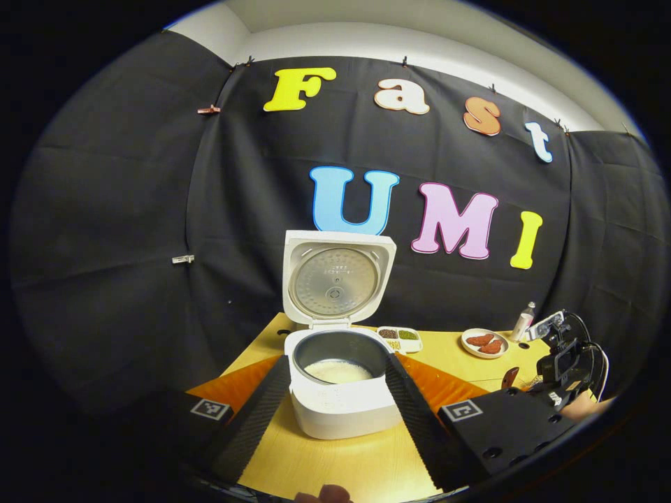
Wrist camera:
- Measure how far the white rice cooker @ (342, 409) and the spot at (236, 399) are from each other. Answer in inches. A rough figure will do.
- 10 in
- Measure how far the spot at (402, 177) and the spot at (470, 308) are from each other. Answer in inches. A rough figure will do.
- 27 in
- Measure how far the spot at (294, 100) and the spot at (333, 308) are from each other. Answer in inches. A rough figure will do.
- 35 in
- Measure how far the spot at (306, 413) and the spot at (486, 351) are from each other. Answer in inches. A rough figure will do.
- 26 in
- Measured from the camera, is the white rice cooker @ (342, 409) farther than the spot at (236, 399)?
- yes
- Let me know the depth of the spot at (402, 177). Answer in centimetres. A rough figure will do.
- 77 cm
